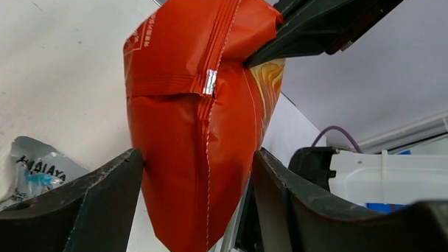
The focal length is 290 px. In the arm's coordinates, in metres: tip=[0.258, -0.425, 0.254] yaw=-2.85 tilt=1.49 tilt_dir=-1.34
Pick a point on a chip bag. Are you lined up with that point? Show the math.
Chip bag: pixel (200, 109)
Where the gripper would land, going straight down: (196, 156)
Offset right in the image: about -0.013 m
Offset up in the image: about 0.013 m
Image right, in the arm's axes = (cos(yaw), sin(yaw)) = (cos(-2.85), sin(-2.85)) = (-0.958, -0.287)
Image up, in the arm's axes = (-sin(yaw), cos(yaw)) = (0.287, -0.958)
Move = offset right * image right + offset up * image up = -0.013 * (-0.958, -0.287) + 0.013 * (0.287, -0.958) = (0.016, -0.009) m
New position = tip + move = (0.258, -0.425) + (0.016, -0.009) = (0.274, -0.434) m
Length of the move = sqrt(0.016^2 + (-0.009)^2) = 0.018 m
Lined up (within 0.02 m)? 0.018 < 0.02, so yes
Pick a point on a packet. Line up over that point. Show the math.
Packet: pixel (44, 168)
Where the gripper would land, going straight down: (196, 156)
Offset right in the image: about -0.041 m
Offset up in the image: about 0.059 m, ignoring height (the point only appears below the landing spot because of the viewpoint)
Image right, in the arm's axes = (cos(yaw), sin(yaw)) = (cos(-2.85), sin(-2.85)) = (-0.958, -0.287)
Image up, in the arm's axes = (-sin(yaw), cos(yaw)) = (0.287, -0.958)
Move = offset right * image right + offset up * image up = -0.041 * (-0.958, -0.287) + 0.059 * (0.287, -0.958) = (0.056, -0.045) m
New position = tip + move = (0.258, -0.425) + (0.056, -0.045) = (0.314, -0.470) m
Length of the move = sqrt(0.056^2 + (-0.045)^2) = 0.072 m
Already lined up (within 0.02 m)? 0.072 >= 0.02, so no
